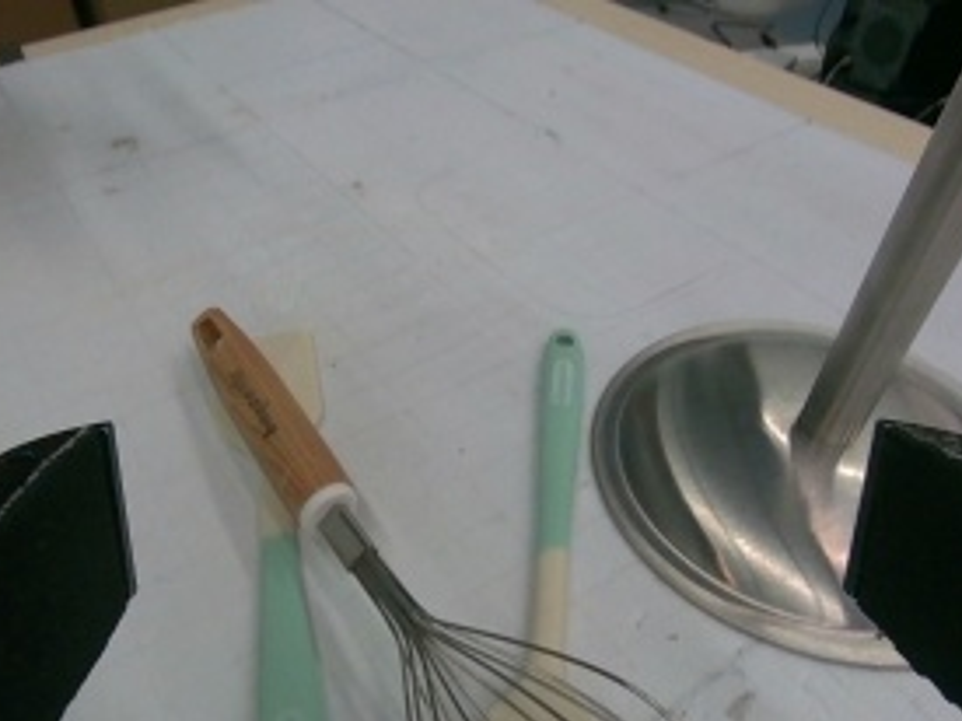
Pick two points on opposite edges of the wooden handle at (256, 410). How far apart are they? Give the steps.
True size ≈ 2.1 cm
Edge pixels: (236, 424), (289, 390)
Apparent size = √((289 - 236)² + (424 - 390)²) = 63 px
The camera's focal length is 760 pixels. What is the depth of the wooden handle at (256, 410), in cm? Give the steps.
Distance from the camera = focal length × true size / apparent size = 760 × 2.1 / 63 = 25.3 cm
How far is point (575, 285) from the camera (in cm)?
33.7
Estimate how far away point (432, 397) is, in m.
0.293
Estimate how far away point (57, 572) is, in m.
0.077
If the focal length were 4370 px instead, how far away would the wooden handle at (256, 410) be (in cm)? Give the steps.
Distance from the camera = focal length × true size / apparent size = 4370 × 2.1 / 63 = 145.7 cm
